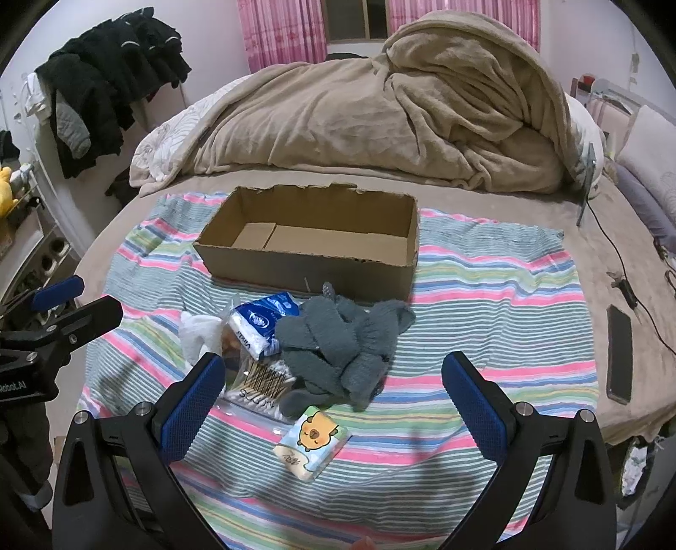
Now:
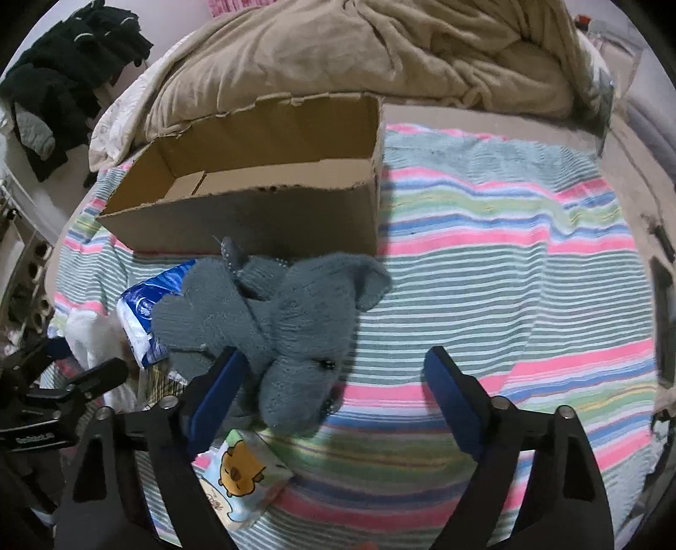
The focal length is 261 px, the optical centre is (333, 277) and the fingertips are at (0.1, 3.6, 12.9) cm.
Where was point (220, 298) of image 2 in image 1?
[331, 319]
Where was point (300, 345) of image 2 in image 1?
[376, 346]
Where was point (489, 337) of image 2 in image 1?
[468, 351]
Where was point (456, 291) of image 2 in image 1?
[451, 325]
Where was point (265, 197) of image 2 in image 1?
[357, 264]
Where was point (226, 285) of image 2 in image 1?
[334, 313]
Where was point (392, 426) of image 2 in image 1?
[416, 398]
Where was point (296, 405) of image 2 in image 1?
[370, 380]
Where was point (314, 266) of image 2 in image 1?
[383, 306]
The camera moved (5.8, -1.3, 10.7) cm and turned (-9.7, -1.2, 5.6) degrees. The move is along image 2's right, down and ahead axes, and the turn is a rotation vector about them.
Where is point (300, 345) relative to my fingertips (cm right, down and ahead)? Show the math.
Match in image 1: (376, 346)
Lens distortion: small
Without the rotation = (376, 346) rotated by (9.7, 1.2, -5.6) degrees = (385, 296)
Shift in x = 385 - 300 = 85 px
Pixels from centre = 385 - 333 = 52 px
Depth = (focal length · move right - pixels from centre · move ahead) / shift = (261 · 5.8 - 52 · 10.7) / 85 = (1513.8 - 556.4) / 85 = 957.4 / 85 = 11.3 cm
Right of the camera = (x - centre x) · depth / focal length = (300 - 333) · 11.3 / 261 = -1.4 cm
Down from the camera = (y - centre y) · depth / focal length = (345 - 277) · 11.3 / 261 = 2.9 cm
From the fingertips = (right, down, depth) - fingertips = (-1.4, 2.9, 11.3) - (0.1, 3.6, 12.9) = (-1.5, -0.7, -1.6) cm
Would closing now pinch that exact spot? maybe
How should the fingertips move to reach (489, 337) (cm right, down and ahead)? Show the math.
Match in image 1: (468, 351)
Lens distortion: too large to triangulate
Estimated depth ≈ 12.5 cm
Right of the camera ≈ 8.7 cm
Down from the camera ≈ 3.4 cm
From the fingertips = (right, down, depth) - fingertips = (8.7, 3.4, 12.5) - (0.1, 3.6, 12.9) = (8.6, -0.2, -0.4) cm
Would closing now pinch that exact spot? no
